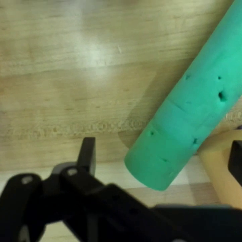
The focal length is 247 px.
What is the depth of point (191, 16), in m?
0.165
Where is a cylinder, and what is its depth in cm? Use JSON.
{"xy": [219, 87], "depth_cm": 14.3}
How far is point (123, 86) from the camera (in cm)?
18.1
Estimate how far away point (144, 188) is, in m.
0.210
